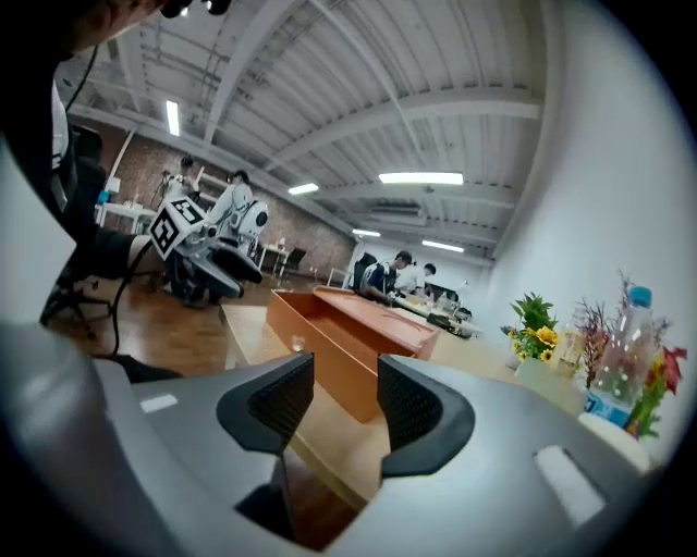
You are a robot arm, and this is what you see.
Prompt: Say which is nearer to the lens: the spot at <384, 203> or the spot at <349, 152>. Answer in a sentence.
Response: Looking at the spot at <384, 203> and the spot at <349, 152>, what sits nearer the lens is the spot at <349, 152>.

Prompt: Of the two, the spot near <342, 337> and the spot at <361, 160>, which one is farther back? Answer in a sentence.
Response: Comparing the spot at <361, 160> and the spot near <342, 337>, the more distant object is the spot at <361, 160>.

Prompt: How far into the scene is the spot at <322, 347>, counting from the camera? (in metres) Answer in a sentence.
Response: The spot at <322, 347> has a depth from the camera of 0.2 meters.

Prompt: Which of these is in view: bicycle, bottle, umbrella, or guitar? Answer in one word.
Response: Bottle

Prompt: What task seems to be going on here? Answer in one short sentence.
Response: Someone seems to be using hand-held grippers to handle an orange box on a table.

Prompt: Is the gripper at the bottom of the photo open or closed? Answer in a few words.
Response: It is open.

